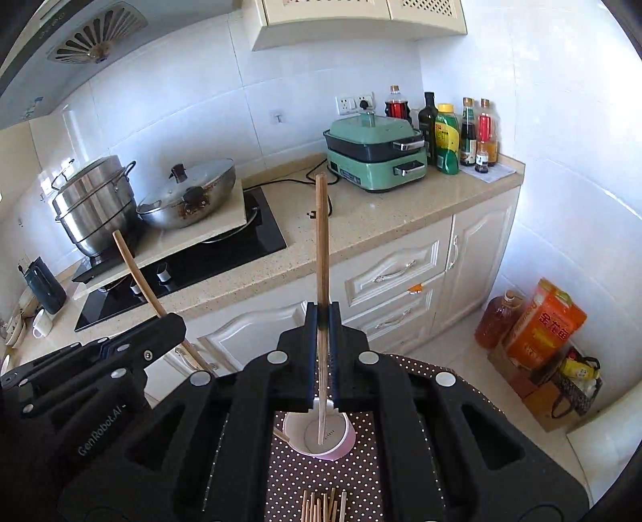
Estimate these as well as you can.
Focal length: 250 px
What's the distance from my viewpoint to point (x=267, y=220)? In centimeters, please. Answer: around 67.5 centimeters
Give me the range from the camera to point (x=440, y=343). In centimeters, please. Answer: around 104.5 centimeters
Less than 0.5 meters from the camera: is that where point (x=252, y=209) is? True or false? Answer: false
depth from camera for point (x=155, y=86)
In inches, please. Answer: around 23.7 inches
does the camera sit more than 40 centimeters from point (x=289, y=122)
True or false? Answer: true
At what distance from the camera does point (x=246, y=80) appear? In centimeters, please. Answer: around 72.5 centimeters
